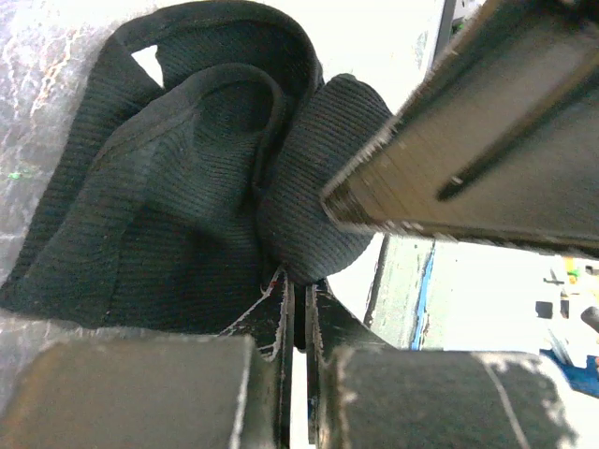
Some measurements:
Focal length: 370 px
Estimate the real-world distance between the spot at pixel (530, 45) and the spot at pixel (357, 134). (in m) Somewhere around 0.054 metres.
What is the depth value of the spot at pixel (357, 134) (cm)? I'd say 11.8 centimetres.
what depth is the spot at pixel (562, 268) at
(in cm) It's 69.8 centimetres away.
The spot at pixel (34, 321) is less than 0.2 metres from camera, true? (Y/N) Y
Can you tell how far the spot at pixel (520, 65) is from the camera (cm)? Estimated at 7.4 centimetres.
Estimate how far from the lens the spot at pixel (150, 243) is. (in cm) It's roughly 10.8 centimetres from the lens.
